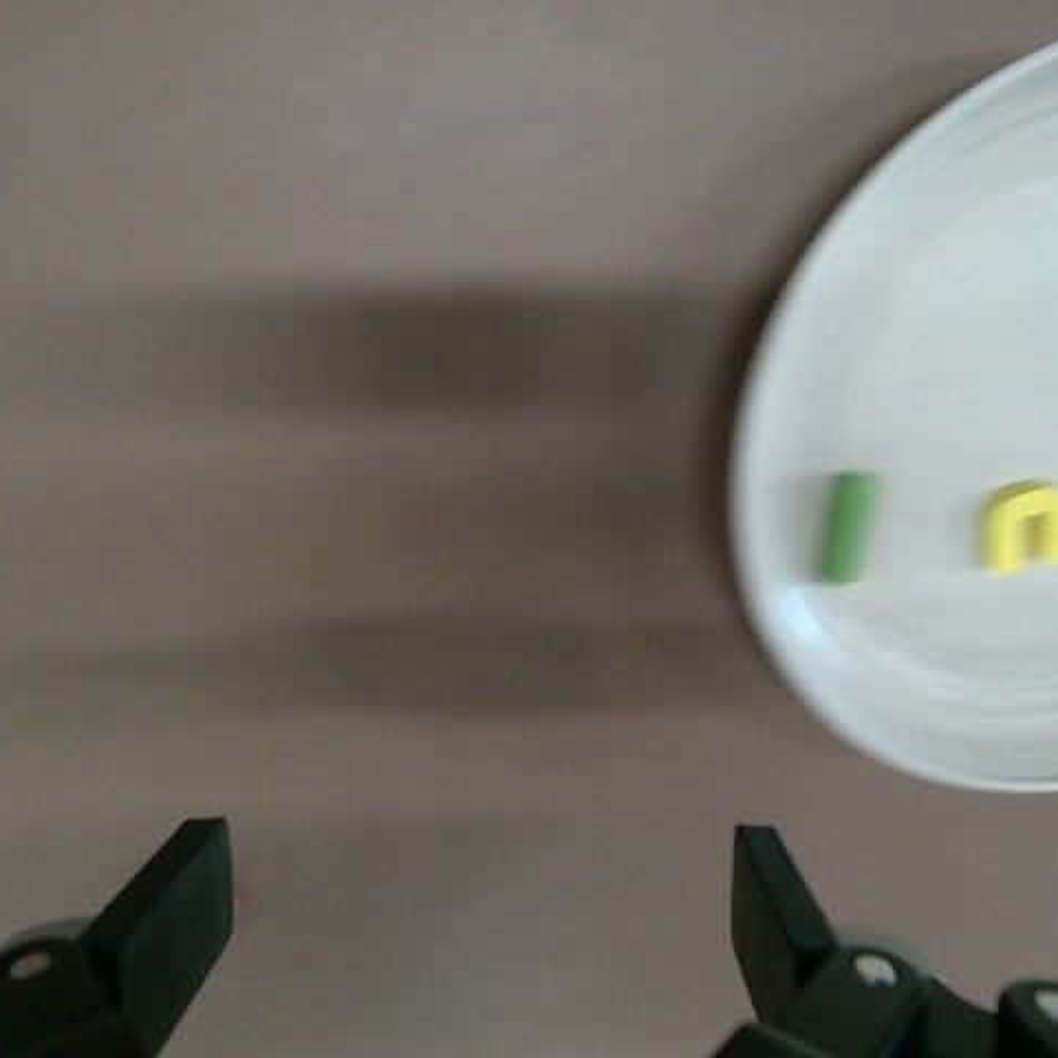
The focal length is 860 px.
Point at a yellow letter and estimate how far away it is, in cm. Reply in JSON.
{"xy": [1032, 516], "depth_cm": 23.5}
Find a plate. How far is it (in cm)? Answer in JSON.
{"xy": [1003, 342], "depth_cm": 22.2}
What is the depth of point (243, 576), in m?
0.240
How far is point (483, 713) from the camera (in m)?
0.258
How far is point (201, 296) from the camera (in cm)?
21.5
